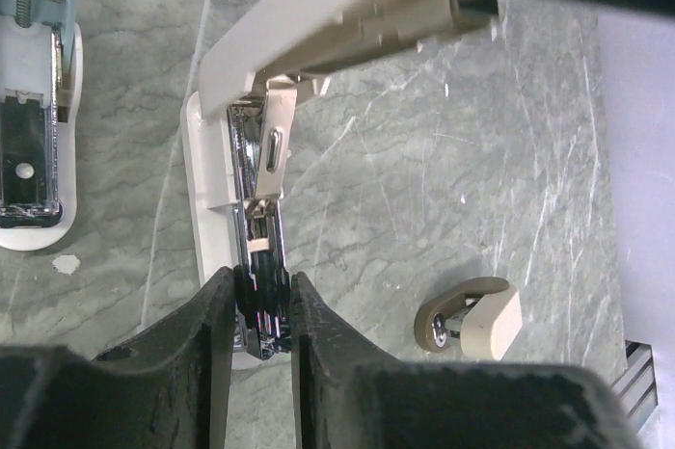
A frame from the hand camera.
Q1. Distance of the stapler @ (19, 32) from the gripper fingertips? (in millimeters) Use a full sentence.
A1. Measured from the fingertips, the stapler @ (19, 32) is 103 mm away.

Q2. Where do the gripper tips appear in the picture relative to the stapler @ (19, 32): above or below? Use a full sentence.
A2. In the picture, the gripper tips are below the stapler @ (19, 32).

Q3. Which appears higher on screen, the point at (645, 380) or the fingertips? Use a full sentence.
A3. The fingertips are higher in the camera image.

